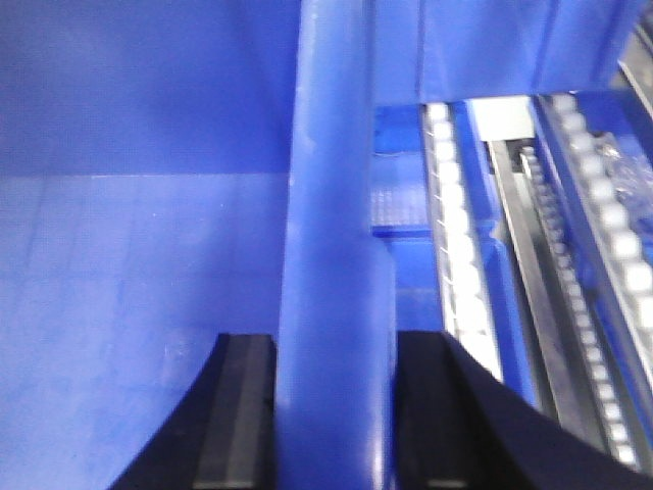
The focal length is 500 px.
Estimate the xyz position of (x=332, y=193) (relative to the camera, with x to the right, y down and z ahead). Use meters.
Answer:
(0.002, -0.008, 0.115)

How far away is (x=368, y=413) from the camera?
0.090 metres

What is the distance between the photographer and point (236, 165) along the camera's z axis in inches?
11.83

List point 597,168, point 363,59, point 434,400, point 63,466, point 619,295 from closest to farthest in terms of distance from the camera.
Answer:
point 434,400
point 363,59
point 63,466
point 619,295
point 597,168

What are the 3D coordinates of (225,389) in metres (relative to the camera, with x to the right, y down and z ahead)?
(-0.018, 0.030, 0.093)

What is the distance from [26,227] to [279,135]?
0.170m

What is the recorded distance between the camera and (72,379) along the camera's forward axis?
271 mm

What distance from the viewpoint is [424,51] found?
0.537m

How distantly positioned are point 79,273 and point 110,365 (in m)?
0.061

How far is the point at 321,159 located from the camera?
0.390 feet

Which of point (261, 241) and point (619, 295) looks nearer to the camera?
point (261, 241)

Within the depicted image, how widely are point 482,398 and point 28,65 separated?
0.236 meters

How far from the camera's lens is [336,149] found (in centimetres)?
12.0

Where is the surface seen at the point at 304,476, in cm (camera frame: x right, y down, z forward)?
(-0.3, 4.4, 8.9)

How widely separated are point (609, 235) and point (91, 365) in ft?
1.430

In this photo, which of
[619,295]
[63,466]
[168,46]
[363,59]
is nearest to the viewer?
[363,59]

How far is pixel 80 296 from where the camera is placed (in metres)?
0.289

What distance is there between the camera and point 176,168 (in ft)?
0.999

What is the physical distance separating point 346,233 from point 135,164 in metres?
0.230

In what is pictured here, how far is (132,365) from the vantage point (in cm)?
26.8

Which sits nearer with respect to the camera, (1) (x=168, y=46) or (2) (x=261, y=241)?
(1) (x=168, y=46)

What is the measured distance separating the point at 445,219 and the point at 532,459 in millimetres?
449
